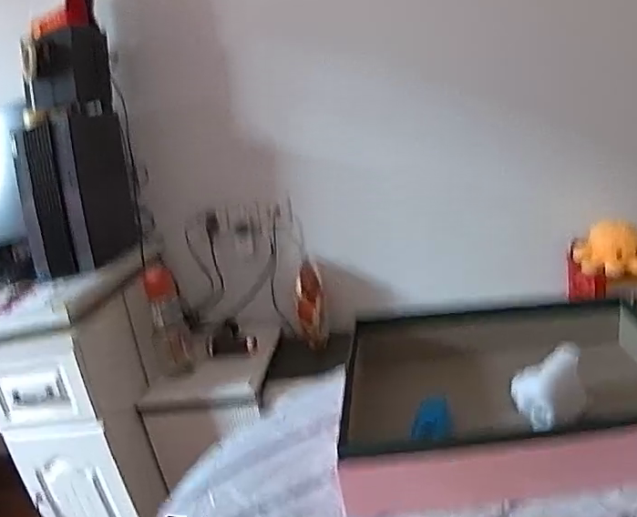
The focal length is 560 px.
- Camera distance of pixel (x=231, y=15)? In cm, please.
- 137.4 centimetres or so.
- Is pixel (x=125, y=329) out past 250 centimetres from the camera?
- no
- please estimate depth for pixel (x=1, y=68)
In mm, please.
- 1452 millimetres, roughly.
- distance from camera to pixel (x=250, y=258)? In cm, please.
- That's 149.3 centimetres.
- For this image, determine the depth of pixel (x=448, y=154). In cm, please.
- Estimated at 140.1 centimetres.
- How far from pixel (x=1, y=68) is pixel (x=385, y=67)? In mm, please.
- Roughly 1147 millimetres.
